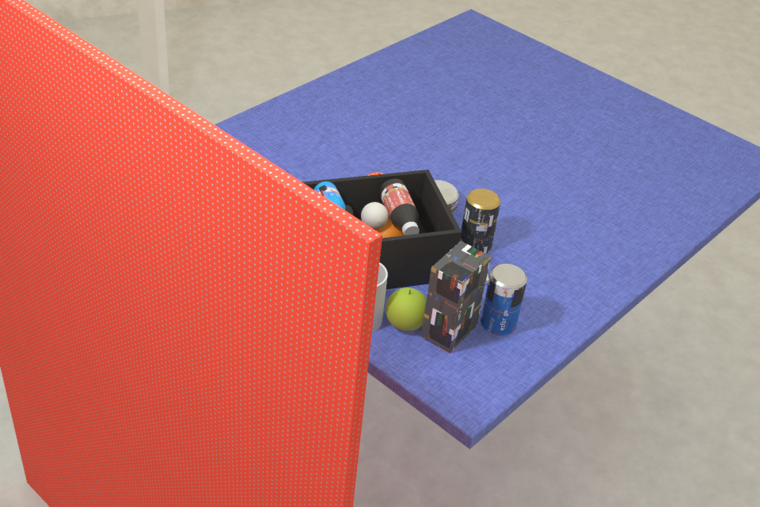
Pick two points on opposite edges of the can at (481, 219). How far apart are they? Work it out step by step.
Real size ≈ 6.4 cm
Edges: (463, 216), (496, 223)
Size in pixels = √((496 − 463)² + (223 − 216)²) = 34 px
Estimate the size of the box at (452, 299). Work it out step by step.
Real size ≈ 19.2 cm
Edges: (443, 349), (464, 243)
Size in pixels = √((464 − 443)² + (349 − 243)²) = 108 px
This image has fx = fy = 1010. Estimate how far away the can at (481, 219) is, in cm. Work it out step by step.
Depth = focal length × real size / size in pixels = 1010 × 6.4 / 34 = 190.1 cm
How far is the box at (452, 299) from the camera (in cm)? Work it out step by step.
Depth = focal length × real size / size in pixels = 1010 × 19.2 / 108 = 179.6 cm
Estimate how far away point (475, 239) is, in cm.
196.4
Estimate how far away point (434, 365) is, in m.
1.755
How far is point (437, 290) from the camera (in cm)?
171.7
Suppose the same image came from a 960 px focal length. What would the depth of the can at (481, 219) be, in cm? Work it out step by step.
Depth = focal length × real size / size in pixels = 960 × 6.4 / 34 = 180.7 cm
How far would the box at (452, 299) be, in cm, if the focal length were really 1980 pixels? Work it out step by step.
Depth = focal length × real size / size in pixels = 1980 × 19.2 / 108 = 352.0 cm
